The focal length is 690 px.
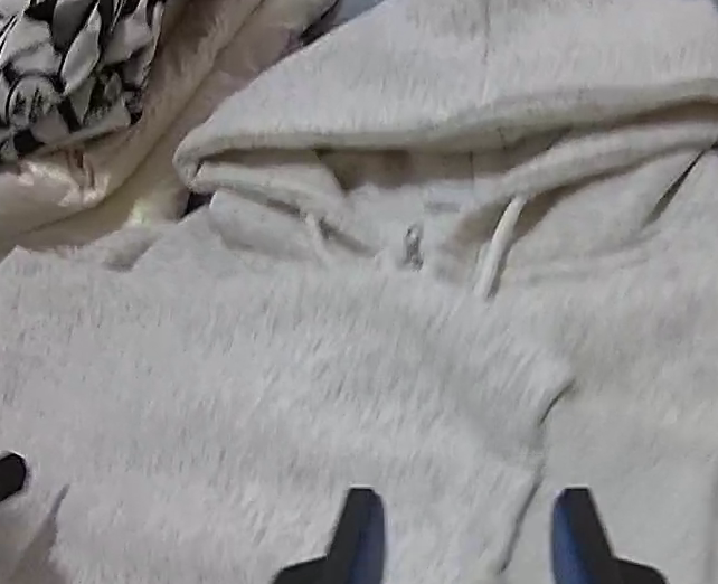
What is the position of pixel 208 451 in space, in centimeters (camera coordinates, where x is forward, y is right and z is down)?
(29.1, -6.7, 6.9)

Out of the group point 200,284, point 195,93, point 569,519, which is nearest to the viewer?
point 569,519

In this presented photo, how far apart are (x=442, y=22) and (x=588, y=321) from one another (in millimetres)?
223

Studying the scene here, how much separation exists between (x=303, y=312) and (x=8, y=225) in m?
0.247

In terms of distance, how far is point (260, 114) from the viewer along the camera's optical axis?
1.228 feet

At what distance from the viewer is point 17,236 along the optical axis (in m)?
0.439

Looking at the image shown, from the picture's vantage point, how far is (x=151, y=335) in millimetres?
353

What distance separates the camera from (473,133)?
0.318 m

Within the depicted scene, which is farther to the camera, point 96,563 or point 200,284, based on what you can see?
point 200,284

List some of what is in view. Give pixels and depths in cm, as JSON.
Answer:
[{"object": "grey hoodie", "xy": [577, 344], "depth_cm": 25.7}]

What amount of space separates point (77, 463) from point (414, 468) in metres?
0.177

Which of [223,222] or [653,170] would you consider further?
[223,222]

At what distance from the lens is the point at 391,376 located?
0.904ft

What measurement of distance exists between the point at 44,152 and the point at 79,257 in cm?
7.0

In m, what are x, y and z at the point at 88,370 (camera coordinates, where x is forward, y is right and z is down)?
(0.354, -0.149, 0.041)

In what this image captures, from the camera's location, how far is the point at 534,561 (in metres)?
0.210

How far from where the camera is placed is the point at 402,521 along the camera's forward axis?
0.236 meters

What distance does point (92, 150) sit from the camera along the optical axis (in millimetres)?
387
